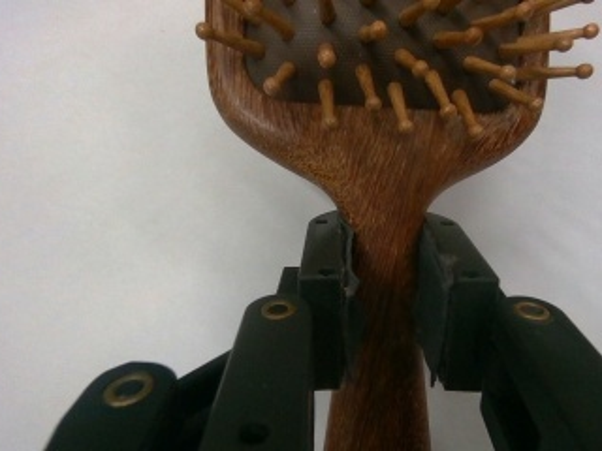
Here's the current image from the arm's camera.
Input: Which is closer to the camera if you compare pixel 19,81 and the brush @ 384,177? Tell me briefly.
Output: Between pixel 19,81 and the brush @ 384,177, the lens is nearest to the brush @ 384,177.
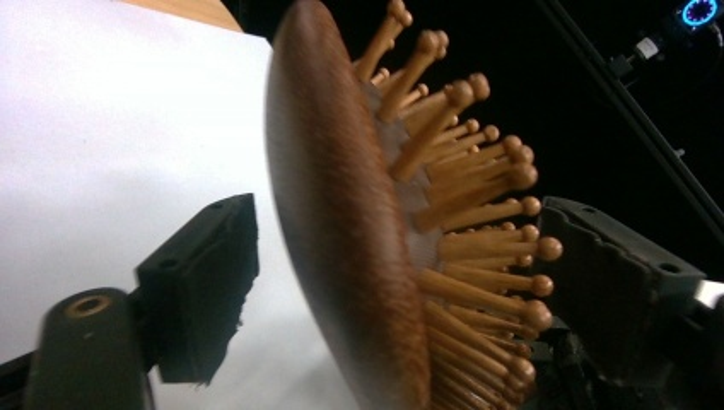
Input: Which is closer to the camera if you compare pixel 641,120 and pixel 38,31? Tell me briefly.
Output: Between pixel 641,120 and pixel 38,31, the lens is nearest to pixel 38,31.
